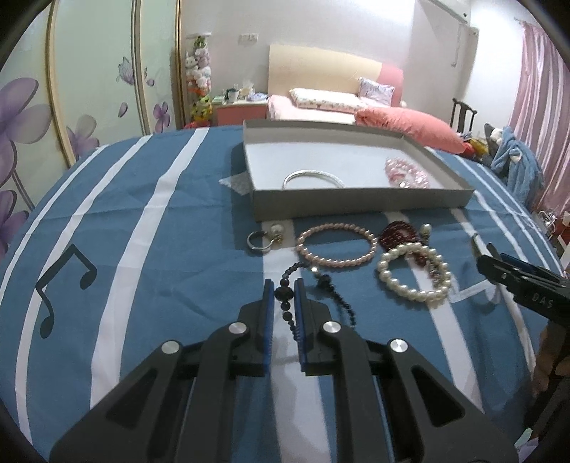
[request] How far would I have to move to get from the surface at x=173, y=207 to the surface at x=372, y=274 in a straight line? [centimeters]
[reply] Looks like 20.1 cm.
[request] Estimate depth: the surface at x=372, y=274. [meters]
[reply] About 0.167 m.
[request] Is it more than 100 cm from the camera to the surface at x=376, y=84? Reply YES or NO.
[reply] YES
